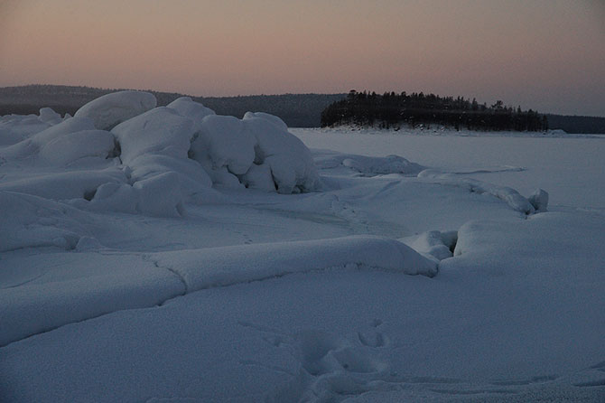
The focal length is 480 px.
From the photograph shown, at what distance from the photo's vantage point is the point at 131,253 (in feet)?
14.3

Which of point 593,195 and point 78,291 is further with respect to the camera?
point 593,195

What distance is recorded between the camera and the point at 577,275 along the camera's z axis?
3.99 meters

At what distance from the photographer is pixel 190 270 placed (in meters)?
3.06

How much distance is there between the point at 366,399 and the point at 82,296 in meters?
1.60

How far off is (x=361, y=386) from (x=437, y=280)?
1524mm

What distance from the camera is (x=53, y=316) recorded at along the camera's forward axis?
244 centimetres

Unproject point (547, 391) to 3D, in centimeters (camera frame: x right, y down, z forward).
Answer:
(120, 93, 235)

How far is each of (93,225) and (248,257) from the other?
10.6ft

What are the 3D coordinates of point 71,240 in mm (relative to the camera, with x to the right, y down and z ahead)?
(-2269, 386, 4727)

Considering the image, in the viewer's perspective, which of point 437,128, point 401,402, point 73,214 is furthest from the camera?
point 437,128

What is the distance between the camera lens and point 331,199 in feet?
30.7

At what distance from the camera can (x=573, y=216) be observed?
6047 millimetres

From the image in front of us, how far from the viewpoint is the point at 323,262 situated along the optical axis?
336 cm

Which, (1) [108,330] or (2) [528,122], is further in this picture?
(2) [528,122]

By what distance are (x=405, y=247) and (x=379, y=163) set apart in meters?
12.3

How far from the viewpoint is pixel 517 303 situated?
3418 millimetres

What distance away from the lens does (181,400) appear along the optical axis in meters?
2.04

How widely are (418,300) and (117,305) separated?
187 centimetres

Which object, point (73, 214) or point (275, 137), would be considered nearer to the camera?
point (73, 214)

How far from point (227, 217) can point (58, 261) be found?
12.0 ft

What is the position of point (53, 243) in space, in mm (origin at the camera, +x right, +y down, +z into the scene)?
(-2365, 399, 4570)

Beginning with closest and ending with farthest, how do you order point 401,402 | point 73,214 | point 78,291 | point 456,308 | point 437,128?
point 401,402 < point 78,291 < point 456,308 < point 73,214 < point 437,128
